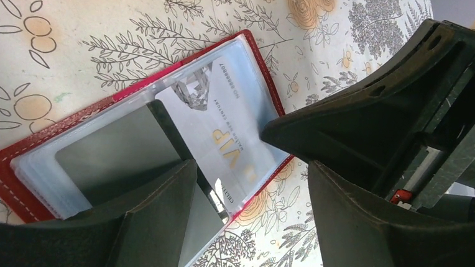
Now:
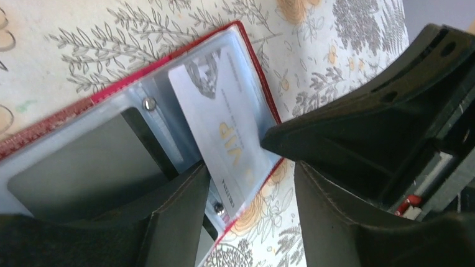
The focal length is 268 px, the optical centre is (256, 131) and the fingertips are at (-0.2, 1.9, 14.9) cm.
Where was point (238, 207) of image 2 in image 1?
[239, 201]
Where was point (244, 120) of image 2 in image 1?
[242, 123]
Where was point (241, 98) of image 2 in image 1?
[238, 104]
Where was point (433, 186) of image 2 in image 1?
[422, 181]
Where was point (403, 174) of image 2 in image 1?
[393, 169]
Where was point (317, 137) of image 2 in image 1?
[311, 130]
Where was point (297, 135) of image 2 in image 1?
[293, 128]
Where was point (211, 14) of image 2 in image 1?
[222, 22]
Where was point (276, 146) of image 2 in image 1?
[274, 139]
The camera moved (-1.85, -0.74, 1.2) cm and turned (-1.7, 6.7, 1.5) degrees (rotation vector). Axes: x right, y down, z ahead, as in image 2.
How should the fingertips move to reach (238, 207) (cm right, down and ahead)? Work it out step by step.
Same point in image 1: (239, 201)
Lens distortion: small
Corrected for the turn = (239, 201) rotated by (1.7, -6.7, -1.5) degrees = (209, 194)
Shift in x = 209 - 238 = -29 px
Pixels from centre = 209 - 256 = -47 px
Depth = (focal length × move right - pixels from centre × move ahead) / shift = (268 × (-1.85) - (-47) × 1.2) / (-29) = (-495.8 - (-56.4)) / (-29) = -439.4 / (-29) = 15.2 cm
Right of the camera = (x - centre x) × depth / focal length = (238 - 256) × 15.2 / 268 = -1.0 cm
Down from the camera = (y - centre y) × depth / focal length = (207 - 131) × 15.2 / 268 = 4.3 cm
Offset = (right, down, depth) - fingertips = (-1.0, 4.3, 15.2) - (-0.2, 1.9, 14.9) = (-0.8, 2.4, 0.3) cm
Between the fingers? maybe
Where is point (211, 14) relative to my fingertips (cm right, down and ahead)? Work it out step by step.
Same point in image 1: (222, 22)
Lens distortion: small
Corrected for the turn = (222, 22) rotated by (1.7, -6.7, -1.5) degrees = (186, 11)
Shift in x = 186 - 211 = -25 px
Pixels from centre = 186 - 256 = -70 px
Depth = (focal length × move right - pixels from centre × move ahead) / shift = (268 × (-1.85) - (-70) × 1.2) / (-25) = (-495.8 - (-84)) / (-25) = -411.8 / (-25) = 16.5 cm
Right of the camera = (x - centre x) × depth / focal length = (211 - 256) × 16.5 / 268 = -2.8 cm
Down from the camera = (y - centre y) × depth / focal length = (14 - 131) × 16.5 / 268 = -7.2 cm
Offset = (right, down, depth) - fingertips = (-2.8, -7.2, 16.5) - (-0.2, 1.9, 14.9) = (-2.6, -9.1, 1.6) cm
Between the fingers? no
